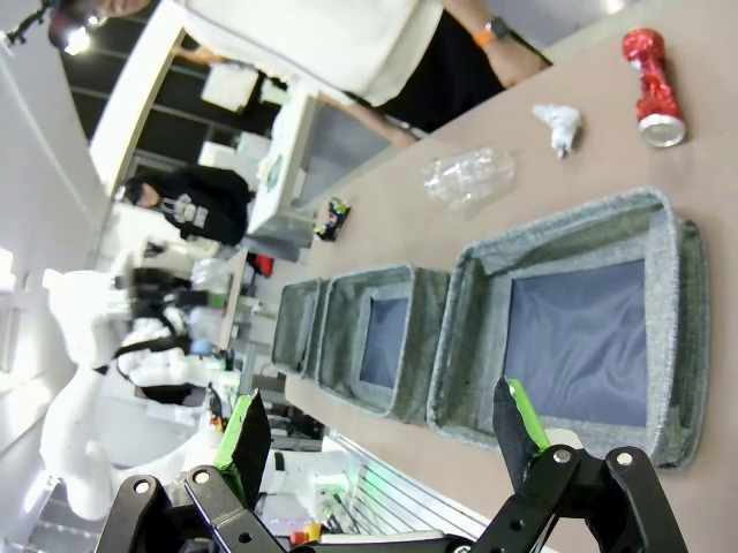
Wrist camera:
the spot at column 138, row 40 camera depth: 11.7 ft
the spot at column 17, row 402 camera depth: 8.2 ft
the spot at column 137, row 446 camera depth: 11.4 ft
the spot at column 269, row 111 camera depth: 14.4 ft
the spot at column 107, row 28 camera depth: 11.0 ft
